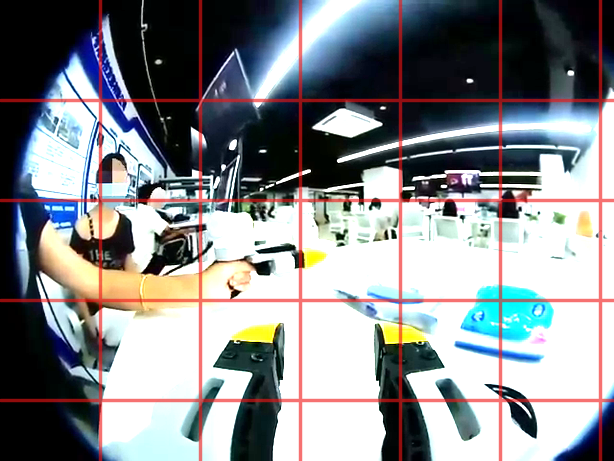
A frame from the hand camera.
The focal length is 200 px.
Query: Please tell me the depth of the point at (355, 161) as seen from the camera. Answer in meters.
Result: 5.05 m
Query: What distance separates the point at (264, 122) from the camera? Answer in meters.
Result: 3.40 m
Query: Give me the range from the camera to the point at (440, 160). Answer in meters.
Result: 4.43 m
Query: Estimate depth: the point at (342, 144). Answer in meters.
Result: 4.53 m
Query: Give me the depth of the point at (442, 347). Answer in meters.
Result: 0.20 m
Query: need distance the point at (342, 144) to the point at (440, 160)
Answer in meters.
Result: 2.57 m
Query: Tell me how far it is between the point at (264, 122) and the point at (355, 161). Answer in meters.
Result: 2.58 m
